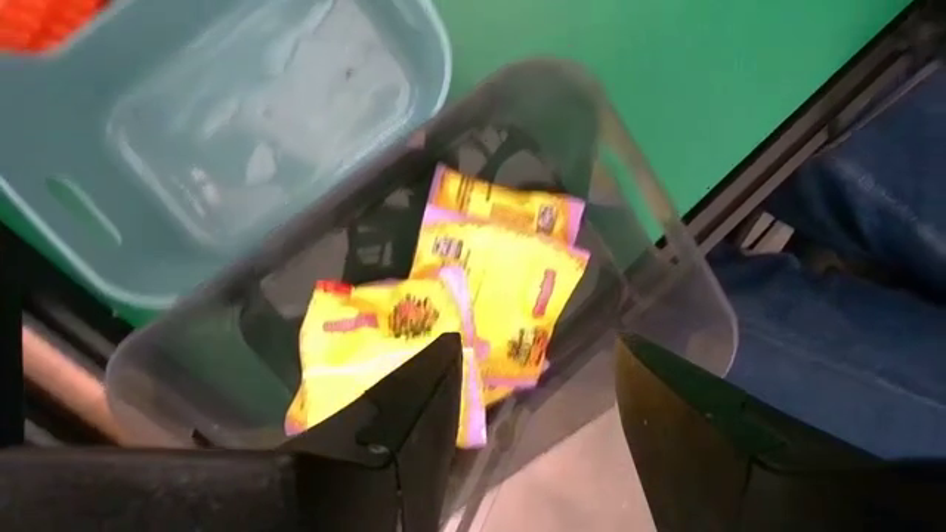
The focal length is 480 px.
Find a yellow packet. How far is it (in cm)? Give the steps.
Location: (543, 213)
Edges: (432, 184), (579, 222)
Apparent span = √((579 - 432)² + (222 - 184)²) = 152 px
True span ≈ 7.2 cm
Distance from the camera = focal length · true span / apparent span = 480 · 7.2 / 152 = 22.7 cm
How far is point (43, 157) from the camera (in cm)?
17.9
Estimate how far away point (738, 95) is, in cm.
24.3
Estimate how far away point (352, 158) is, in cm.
22.8
